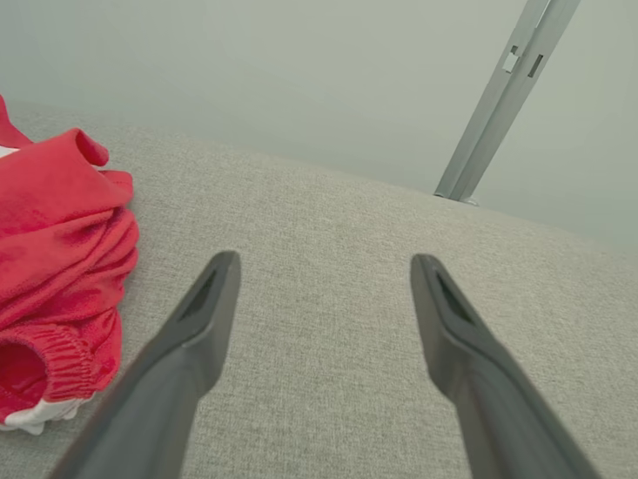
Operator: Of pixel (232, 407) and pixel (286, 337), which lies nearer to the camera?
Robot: pixel (232, 407)
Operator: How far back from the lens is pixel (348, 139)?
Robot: approximately 72.6 centimeters
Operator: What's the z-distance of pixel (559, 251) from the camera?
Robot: approximately 42.7 centimeters
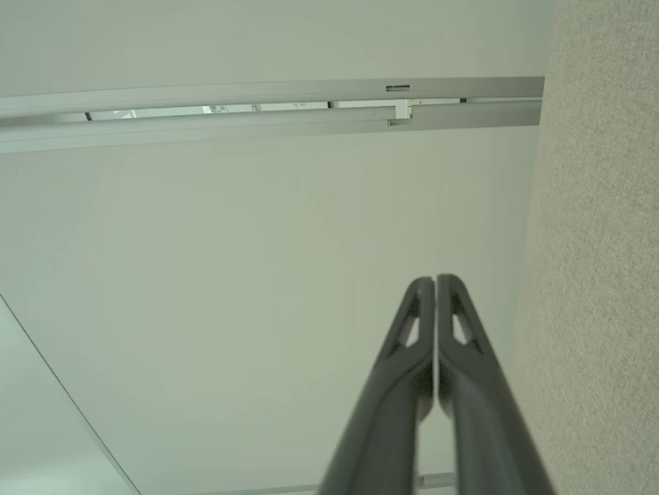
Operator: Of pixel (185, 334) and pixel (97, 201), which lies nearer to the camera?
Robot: pixel (97, 201)
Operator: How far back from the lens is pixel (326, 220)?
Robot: approximately 78.5 centimeters
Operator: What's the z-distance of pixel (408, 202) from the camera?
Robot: approximately 74.3 centimeters
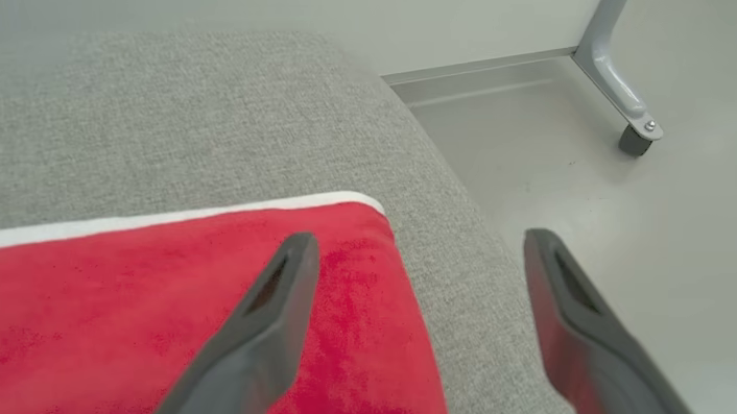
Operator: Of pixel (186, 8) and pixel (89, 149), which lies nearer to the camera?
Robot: pixel (89, 149)
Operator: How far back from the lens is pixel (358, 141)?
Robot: approximately 24.6 centimeters
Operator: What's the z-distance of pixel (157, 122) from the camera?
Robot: approximately 22.9 centimeters
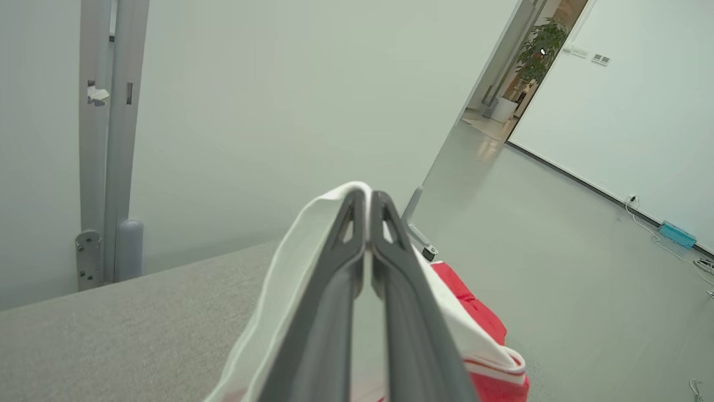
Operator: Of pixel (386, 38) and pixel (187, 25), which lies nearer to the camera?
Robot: pixel (187, 25)
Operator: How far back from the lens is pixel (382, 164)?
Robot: approximately 103.8 centimeters
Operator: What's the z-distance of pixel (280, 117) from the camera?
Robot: approximately 67.9 centimeters
